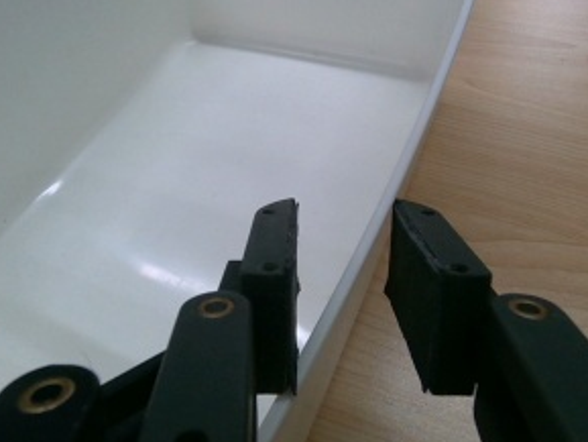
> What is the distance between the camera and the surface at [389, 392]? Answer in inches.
6.6 inches
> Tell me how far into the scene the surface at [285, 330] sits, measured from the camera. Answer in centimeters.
7.7 centimeters
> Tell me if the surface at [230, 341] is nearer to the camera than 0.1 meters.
yes
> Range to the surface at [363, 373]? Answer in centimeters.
17.2 centimeters
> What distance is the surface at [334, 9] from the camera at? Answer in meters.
0.254 meters
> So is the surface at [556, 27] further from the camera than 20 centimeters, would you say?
yes
